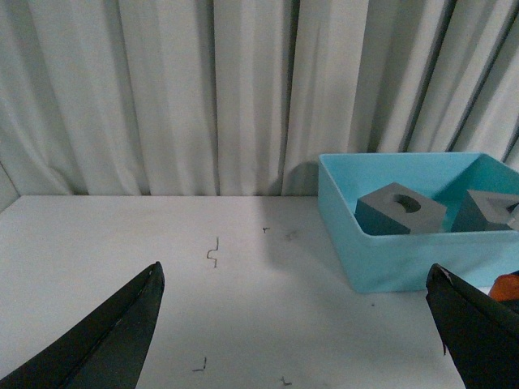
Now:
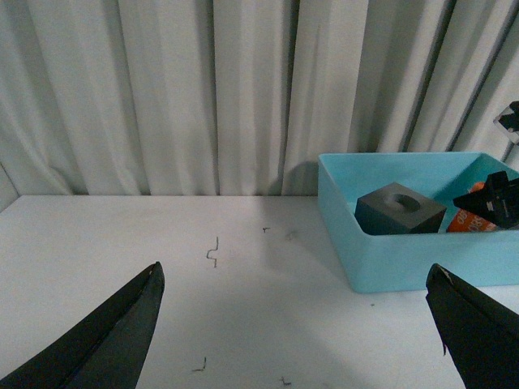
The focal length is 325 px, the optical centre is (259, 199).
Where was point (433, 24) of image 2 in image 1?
[433, 25]
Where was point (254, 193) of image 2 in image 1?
[254, 193]
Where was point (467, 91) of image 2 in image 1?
[467, 91]
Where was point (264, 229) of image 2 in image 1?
[264, 229]
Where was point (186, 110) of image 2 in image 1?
[186, 110]
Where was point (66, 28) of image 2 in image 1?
[67, 28]
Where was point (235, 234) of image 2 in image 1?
[235, 234]
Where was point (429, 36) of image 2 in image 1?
[429, 36]
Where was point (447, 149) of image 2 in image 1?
[447, 149]
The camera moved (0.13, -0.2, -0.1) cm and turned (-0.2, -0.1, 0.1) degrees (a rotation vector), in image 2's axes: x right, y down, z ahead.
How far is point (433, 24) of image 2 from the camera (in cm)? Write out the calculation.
Same point in image 1: (433, 25)
Lens distortion: small
Corrected for the turn = (433, 25) rotated by (0.2, 0.1, -0.1) degrees = (434, 23)
Parallax in x = 434 - 433 = 1 px, too small to triangulate
Depth by eye: about 47.1 cm
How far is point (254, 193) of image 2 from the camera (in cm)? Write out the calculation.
Same point in image 1: (254, 193)
Lens distortion: small
Corrected for the turn = (254, 193) rotated by (0.2, 0.1, -0.1) degrees = (255, 192)
Parallax in x = 255 - 254 = 1 px, too small to triangulate
Depth by eye: about 63.3 cm
